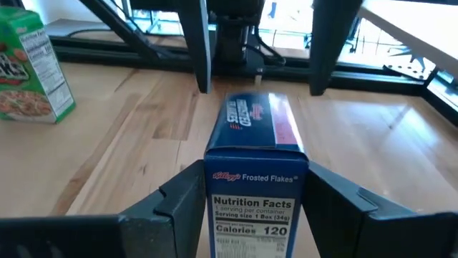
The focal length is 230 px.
Q1. Is the green cereal box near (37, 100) left or right of the gripper, and by how much in inches? Roughly is fine. Just the number. Count right as positive.
A1. -9

Q2. How far must the end effector move forward until its tips are level with the green cereal box in inches? Roughly is fine. Just the number.
A2. 7

